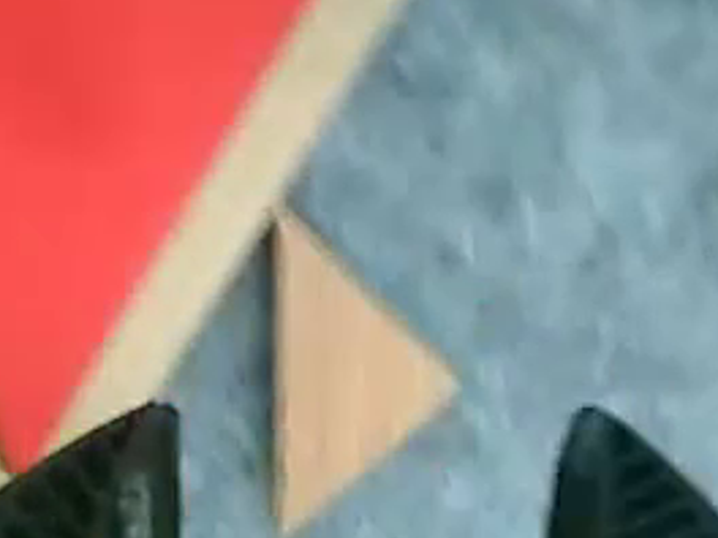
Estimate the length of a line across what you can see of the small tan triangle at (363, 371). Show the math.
Physical size: about 2.4 cm
Endpoints: (274, 373), (451, 371)
Apparent size = sqrt((451 - 274)^2 + (373 - 371)^2) = 177 px
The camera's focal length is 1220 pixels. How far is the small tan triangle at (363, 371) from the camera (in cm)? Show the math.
Depth = focal length * physical size / apparent size = 1220 * 2.4 / 177 = 16.5 cm
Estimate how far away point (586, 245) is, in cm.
16.4
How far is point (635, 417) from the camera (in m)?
0.172
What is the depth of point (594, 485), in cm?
10.9
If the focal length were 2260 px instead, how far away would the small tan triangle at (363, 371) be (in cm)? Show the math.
Depth = focal length * physical size / apparent size = 2260 * 2.4 / 177 = 30.6 cm
